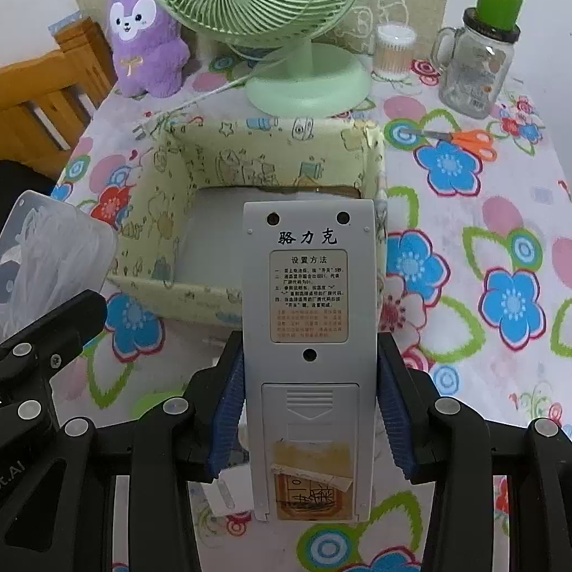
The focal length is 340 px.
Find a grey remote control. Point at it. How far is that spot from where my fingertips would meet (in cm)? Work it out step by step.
Where the fingertips would meet: pixel (313, 348), depth ≈ 12.9 cm
Grey remote control: pixel (308, 319), depth ≈ 10.4 cm
Ahead = object depth - fingertip depth = 10.4 - 12.9 = -2.5 cm
Right of the fingertips ≈ -0.2 cm
Down from the fingertips ≈ -1.6 cm
Total distance = √(ahead² + right² + down²) = √((-2.5)² + (-0.2)² + (-1.6)²) = 3.0 cm
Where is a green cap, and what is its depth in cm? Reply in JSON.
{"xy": [499, 7], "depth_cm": 25.0}
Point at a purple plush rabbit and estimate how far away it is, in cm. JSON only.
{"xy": [143, 38], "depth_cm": 35.7}
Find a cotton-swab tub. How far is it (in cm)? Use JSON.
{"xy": [394, 52], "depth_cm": 38.6}
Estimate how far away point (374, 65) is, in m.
0.429
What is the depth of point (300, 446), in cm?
10.0
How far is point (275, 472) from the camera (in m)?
0.099
